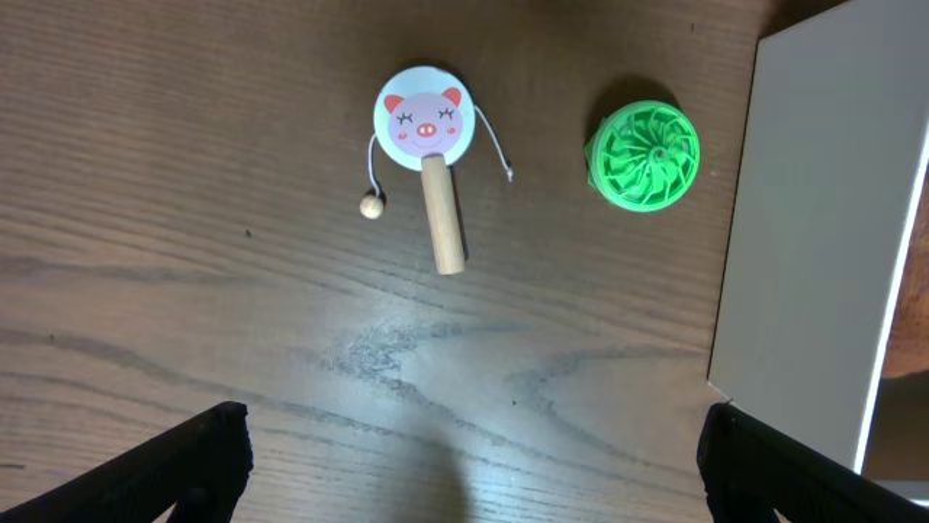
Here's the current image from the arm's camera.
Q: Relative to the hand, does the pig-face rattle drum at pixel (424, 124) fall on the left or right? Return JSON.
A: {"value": "left"}
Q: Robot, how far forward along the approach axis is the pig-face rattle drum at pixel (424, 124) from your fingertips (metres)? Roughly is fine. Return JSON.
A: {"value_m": 0.17}
